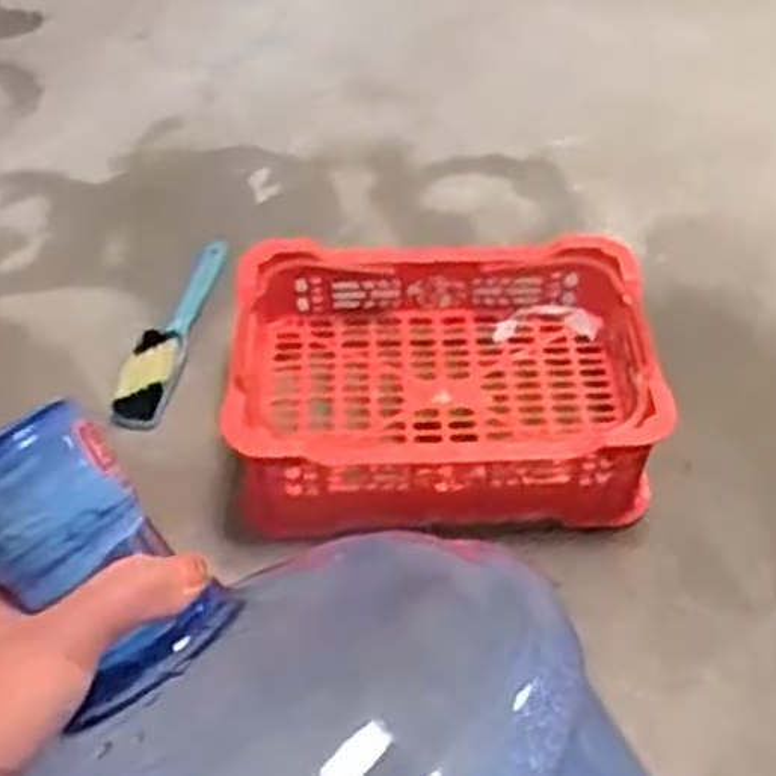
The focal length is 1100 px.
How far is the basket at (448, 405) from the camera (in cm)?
88.7
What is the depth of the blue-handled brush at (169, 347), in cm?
98.7
